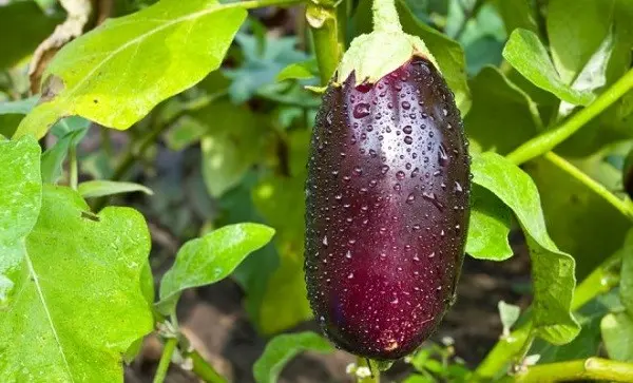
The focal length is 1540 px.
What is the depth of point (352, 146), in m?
0.76
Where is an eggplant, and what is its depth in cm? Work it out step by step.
Position in the image: (385, 209)
Opposite edges: (375, 359), (400, 65)
Size in pixels = √((400 − 375)² + (359 − 65)²) = 295 px
True size ≈ 14.6 cm
Distance = focal length × true size ÷ size in pixels = 1540 × 14.6 ÷ 295 = 76.2 cm
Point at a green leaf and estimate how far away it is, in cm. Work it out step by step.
Position in the image: (538, 246)
Opposite edges: (494, 153), (572, 339)
Size in pixels = √((572 − 494)² + (339 − 153)²) = 202 px
True size ≈ 11.1 cm
Distance = focal length × true size ÷ size in pixels = 1540 × 11.1 ÷ 202 = 84.6 cm
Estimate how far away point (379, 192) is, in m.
0.75
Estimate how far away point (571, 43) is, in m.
0.95
